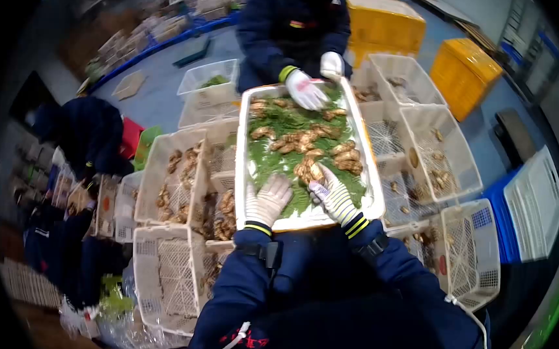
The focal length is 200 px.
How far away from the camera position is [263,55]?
2.107ft

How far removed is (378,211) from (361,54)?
1320 mm

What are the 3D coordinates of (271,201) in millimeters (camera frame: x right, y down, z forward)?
(-22, 77, 560)

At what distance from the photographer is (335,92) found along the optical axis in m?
0.764

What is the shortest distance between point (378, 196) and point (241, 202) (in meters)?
0.420

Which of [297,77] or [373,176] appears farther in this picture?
[297,77]

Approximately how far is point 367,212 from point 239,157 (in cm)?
45.1

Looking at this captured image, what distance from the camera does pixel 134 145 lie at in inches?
52.59

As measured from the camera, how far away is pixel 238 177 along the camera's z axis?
639mm

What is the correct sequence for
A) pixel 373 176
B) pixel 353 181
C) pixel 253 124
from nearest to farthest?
pixel 373 176 → pixel 353 181 → pixel 253 124

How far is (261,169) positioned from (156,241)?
0.733 metres

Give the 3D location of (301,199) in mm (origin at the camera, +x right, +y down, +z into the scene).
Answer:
(71, 80, 630)

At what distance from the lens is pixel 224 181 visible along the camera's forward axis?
111.7 cm

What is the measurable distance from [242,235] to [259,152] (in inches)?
13.29

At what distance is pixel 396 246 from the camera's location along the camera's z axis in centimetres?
36.2

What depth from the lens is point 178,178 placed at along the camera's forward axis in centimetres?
102.2

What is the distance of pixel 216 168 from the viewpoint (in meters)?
1.229

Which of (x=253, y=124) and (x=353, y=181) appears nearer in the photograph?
(x=353, y=181)

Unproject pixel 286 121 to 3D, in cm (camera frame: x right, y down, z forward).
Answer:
(2.4, -20.3, 73.7)

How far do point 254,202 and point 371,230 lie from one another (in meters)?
0.308

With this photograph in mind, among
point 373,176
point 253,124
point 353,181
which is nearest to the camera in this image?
point 373,176

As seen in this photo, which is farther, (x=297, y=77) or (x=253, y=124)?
(x=253, y=124)

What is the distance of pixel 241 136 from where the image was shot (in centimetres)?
70.9
